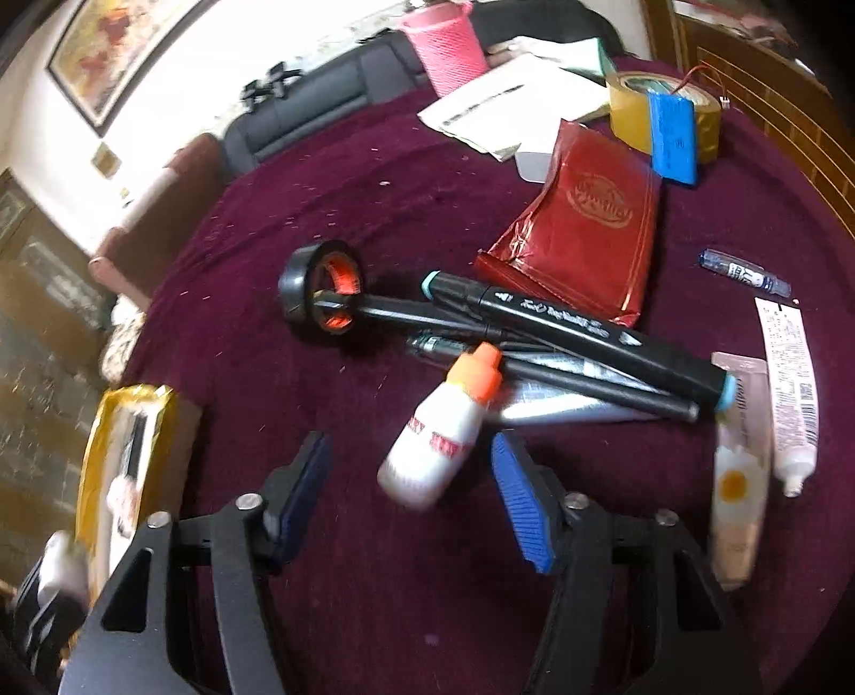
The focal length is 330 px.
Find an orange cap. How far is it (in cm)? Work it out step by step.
Location: (473, 372)
Edge pixels: (459, 357), (500, 384)
Apparent size = √((500 − 459)² + (384 − 357)²) = 49 px
Physical size ≈ 1.9 cm
Depth = focal length × physical size / apparent size = 330 × 1.9 / 49 = 12.8 cm
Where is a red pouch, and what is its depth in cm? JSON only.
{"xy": [580, 247], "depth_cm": 12.9}
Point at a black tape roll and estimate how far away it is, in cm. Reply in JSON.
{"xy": [325, 264], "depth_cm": 16.8}
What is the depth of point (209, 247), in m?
0.422
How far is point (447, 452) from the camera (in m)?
0.115
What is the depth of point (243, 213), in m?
0.427
